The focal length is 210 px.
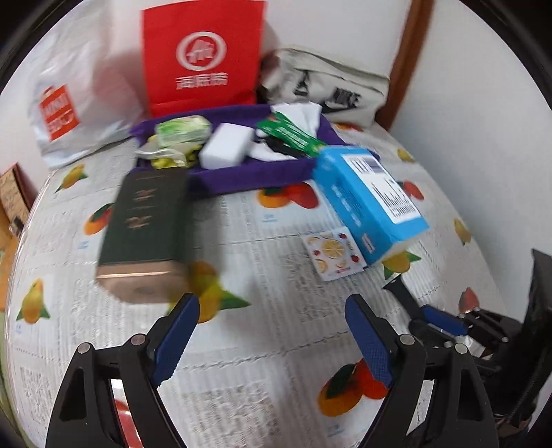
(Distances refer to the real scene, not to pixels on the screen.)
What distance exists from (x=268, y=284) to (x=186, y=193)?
119mm

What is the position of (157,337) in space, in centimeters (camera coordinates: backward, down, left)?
(-7.0, 4.0, 4.6)

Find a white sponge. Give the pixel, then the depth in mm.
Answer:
[226, 145], 265 mm

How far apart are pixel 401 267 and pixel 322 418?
0.664 ft

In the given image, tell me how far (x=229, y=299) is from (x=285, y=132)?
0.281m

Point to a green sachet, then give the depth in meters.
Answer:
(293, 134), 0.324 meters

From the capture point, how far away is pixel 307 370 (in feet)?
0.527

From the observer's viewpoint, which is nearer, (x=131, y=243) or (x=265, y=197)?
(x=131, y=243)

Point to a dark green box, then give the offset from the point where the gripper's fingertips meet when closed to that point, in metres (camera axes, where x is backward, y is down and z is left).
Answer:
(145, 227), offset (-0.017, -0.044, 0.101)

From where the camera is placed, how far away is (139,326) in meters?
0.158

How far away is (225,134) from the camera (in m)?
0.274

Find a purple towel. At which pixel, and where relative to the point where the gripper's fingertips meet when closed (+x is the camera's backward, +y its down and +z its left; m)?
(242,176), offset (-0.115, -0.111, 0.036)

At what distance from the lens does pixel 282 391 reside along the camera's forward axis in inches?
5.81

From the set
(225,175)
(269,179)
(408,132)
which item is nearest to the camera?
(225,175)

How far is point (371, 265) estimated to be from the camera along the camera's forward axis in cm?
23.1

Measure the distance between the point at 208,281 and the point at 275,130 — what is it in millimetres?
266

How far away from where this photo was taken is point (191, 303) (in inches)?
3.90

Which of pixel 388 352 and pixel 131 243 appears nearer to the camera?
pixel 388 352

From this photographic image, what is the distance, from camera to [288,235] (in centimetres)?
24.2

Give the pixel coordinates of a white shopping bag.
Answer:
[69, 103]

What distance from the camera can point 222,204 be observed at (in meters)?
0.254

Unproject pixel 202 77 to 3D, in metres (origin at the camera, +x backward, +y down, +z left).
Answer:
(-0.304, -0.311, 0.135)

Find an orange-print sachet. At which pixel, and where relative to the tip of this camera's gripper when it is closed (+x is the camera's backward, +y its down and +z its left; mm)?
[333, 253], offset (-102, -18, -69)
